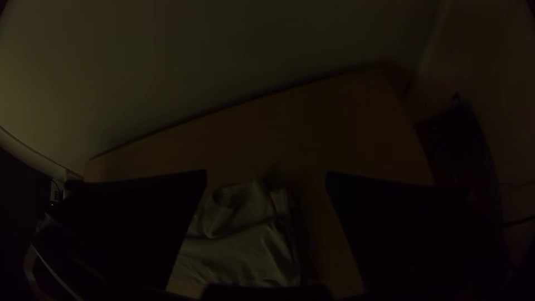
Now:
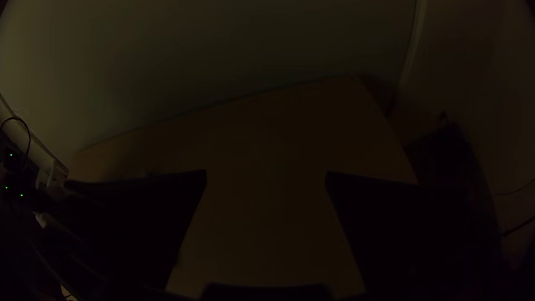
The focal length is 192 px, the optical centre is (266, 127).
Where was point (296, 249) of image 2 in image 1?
[325, 259]
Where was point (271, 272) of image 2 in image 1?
[303, 280]
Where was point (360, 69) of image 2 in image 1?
[382, 57]
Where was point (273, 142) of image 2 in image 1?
[299, 152]
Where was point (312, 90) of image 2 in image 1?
[335, 86]
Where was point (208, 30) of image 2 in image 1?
[214, 29]
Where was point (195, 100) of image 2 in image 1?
[206, 101]
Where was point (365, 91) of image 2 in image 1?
[391, 88]
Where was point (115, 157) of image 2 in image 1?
[128, 168]
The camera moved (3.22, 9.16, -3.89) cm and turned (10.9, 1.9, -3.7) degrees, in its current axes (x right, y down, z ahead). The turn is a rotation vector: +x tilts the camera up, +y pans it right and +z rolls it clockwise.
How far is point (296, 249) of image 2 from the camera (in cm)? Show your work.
In image 1: (325, 259)
Lens distortion: too large to triangulate
Estimated depth ≈ 26.6 cm
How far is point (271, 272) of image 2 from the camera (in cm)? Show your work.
In image 1: (303, 280)
Lens distortion: too large to triangulate
Estimated depth ≈ 24.7 cm
